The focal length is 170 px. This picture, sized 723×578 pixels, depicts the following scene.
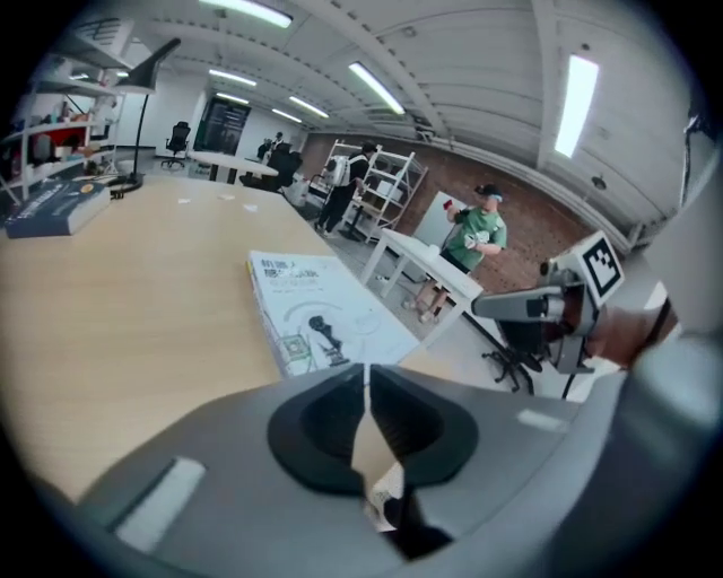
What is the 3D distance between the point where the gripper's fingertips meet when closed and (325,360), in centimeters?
8.6

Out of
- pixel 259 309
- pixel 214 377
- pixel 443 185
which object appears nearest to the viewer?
pixel 214 377

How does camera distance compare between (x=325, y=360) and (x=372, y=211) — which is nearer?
(x=325, y=360)

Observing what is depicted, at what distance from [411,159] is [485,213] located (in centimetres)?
208.9

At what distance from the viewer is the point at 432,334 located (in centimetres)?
104.4

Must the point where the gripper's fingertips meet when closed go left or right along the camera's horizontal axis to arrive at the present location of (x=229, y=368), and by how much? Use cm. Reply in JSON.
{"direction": "left", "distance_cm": 14.2}

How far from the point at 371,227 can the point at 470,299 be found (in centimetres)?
337.3

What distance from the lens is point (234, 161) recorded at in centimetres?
120.8

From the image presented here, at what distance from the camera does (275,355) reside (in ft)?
0.555

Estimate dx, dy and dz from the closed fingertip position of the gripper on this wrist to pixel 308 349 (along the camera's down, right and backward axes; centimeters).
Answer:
(1.9, -6.7, -6.6)

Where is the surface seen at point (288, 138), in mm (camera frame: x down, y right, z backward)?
(-5591, -2835, -5038)

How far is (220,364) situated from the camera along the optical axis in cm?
13.4

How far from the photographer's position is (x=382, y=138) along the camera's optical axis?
146.83 inches

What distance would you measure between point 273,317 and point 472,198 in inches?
138.31

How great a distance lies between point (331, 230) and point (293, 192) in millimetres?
1151

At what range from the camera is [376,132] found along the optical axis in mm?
3708

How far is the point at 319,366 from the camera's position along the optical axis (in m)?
0.166

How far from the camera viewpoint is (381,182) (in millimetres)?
3114

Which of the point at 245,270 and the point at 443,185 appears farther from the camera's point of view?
the point at 443,185

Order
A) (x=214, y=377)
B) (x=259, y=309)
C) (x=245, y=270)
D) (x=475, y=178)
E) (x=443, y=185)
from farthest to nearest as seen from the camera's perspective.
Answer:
1. (x=443, y=185)
2. (x=475, y=178)
3. (x=245, y=270)
4. (x=259, y=309)
5. (x=214, y=377)

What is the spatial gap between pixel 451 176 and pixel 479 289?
108.79 inches

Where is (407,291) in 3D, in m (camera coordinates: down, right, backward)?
(0.116, 0.649, -2.436)

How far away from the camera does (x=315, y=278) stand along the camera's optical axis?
0.288 m

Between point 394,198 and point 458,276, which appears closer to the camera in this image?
point 458,276

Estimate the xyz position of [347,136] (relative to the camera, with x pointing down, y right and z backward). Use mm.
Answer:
(-4955, -513, -4633)

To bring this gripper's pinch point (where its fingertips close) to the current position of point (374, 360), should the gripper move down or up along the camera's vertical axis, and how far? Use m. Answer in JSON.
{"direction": "down", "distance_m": 0.043}

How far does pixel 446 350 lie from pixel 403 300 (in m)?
0.798
